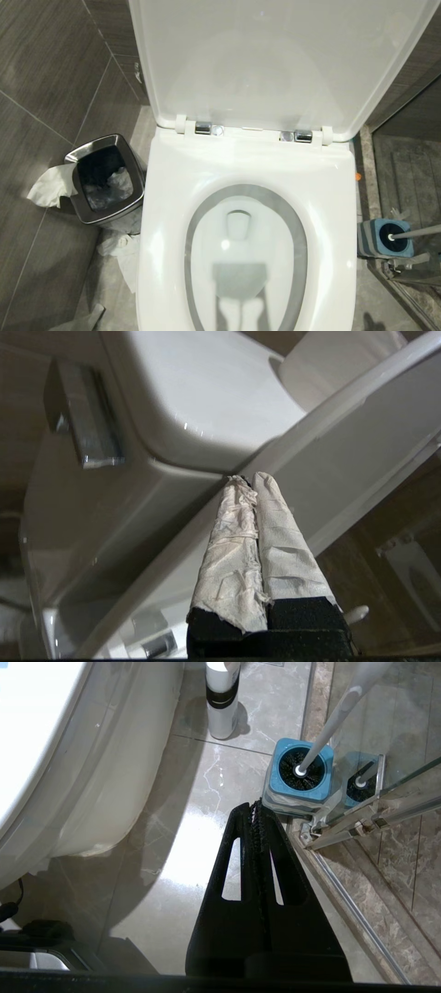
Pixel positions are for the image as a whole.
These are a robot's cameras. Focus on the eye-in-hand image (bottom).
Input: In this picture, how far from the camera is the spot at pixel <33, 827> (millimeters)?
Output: 276mm.
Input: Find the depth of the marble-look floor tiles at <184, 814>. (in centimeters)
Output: 63.5cm.
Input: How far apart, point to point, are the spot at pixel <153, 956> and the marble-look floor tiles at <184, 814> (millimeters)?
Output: 293mm.
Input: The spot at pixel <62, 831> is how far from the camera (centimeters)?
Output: 35.8cm.
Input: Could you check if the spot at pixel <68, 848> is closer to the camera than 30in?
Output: Yes.
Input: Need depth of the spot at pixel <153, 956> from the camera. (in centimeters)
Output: 58.7cm.
